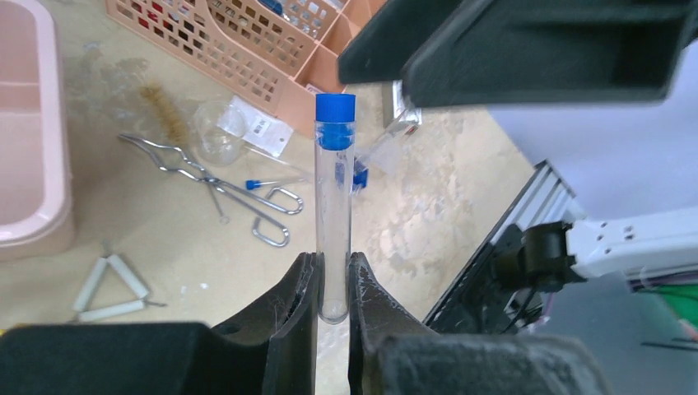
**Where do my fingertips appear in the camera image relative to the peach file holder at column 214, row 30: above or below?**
below

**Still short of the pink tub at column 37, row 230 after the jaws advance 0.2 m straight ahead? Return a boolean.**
false

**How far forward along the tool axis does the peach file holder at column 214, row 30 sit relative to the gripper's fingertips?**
0.356 m

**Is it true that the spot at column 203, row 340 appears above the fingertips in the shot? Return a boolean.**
false

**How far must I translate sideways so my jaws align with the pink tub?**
left by 0.210 m

